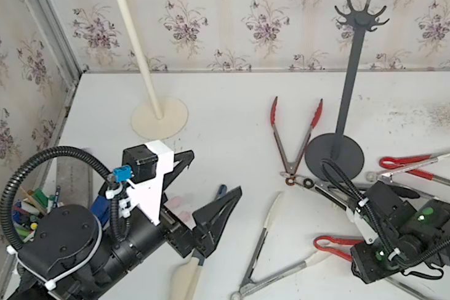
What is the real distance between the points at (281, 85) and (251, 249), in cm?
47.9
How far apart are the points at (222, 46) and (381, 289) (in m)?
0.719
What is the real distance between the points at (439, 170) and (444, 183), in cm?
3.1
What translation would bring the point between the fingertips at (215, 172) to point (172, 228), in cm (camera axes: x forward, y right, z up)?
-9.0, -3.5, -5.1
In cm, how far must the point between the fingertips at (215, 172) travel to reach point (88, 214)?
18.3
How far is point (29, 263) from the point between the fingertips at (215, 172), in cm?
23.8
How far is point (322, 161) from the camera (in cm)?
104.9
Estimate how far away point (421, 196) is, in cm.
97.2
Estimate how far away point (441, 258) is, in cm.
59.4
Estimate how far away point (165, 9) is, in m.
1.128
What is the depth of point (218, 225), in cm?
55.1
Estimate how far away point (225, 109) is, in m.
1.146
